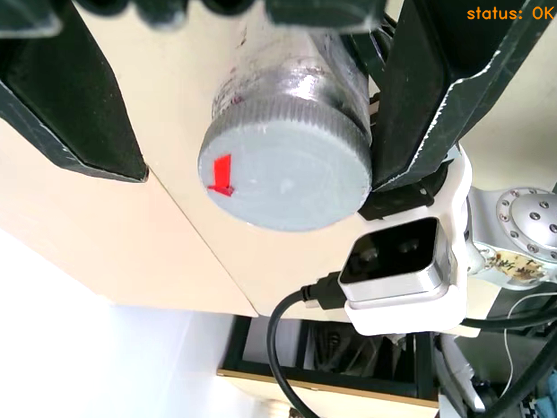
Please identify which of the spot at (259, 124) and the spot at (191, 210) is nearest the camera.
the spot at (259, 124)
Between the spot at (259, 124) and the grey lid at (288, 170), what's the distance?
1.7 centimeters
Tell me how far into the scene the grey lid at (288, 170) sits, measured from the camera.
9.3 centimeters
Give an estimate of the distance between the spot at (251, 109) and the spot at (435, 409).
132.5 centimeters
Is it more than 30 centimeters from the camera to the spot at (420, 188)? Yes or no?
no
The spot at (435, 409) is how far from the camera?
111.0 centimeters
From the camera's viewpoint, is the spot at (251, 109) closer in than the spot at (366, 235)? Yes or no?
yes
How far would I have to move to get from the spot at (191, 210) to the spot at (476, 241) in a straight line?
35.1 centimeters
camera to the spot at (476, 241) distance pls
20.7 centimeters
